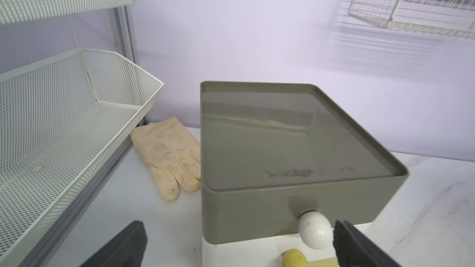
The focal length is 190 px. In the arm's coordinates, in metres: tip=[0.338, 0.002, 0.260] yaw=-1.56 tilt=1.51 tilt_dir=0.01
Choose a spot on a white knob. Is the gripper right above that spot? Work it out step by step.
White knob: at (313, 232)
Where the gripper would land: below the image
Gap right in the image ≈ 0.068 m
Gap up in the image ≈ 0.041 m
Image right, in the arm's axes = (cos(yaw), sin(yaw)) = (cos(-1.56), sin(-1.56)) = (0.011, -1.000)
Image up, in the arm's axes = (-sin(yaw), cos(yaw)) = (1.000, 0.011)
Move = gap right * image right + gap up * image up = 0.068 * (0.011, -1.000) + 0.041 * (1.000, 0.011) = (0.042, -0.068) m
Goal = tip + move = (0.338, 0.002) + (0.042, -0.068) = (0.380, -0.066) m
Distance to move = sqrt(0.042^2 + (-0.068)^2) = 0.080 m
Lined up (within 0.02 m)? 0.080 >= 0.02, so no
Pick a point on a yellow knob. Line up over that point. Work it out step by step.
Yellow knob: at (295, 263)
Where the gripper would land: below the image
Gap right in the image ≈ 0.072 m
Gap up in the image ≈ 0.049 m
Image right, in the arm's axes = (cos(yaw), sin(yaw)) = (cos(-1.56), sin(-1.56)) = (0.011, -1.000)
Image up, in the arm's axes = (-sin(yaw), cos(yaw)) = (1.000, 0.011)
Move = gap right * image right + gap up * image up = 0.072 * (0.011, -1.000) + 0.049 * (1.000, 0.011) = (0.050, -0.071) m
Goal = tip + move = (0.338, 0.002) + (0.050, -0.071) = (0.388, -0.069) m
Distance to move = sqrt(0.050^2 + (-0.071)^2) = 0.087 m
Already lined up (within 0.02 m)? 0.087 >= 0.02, so no
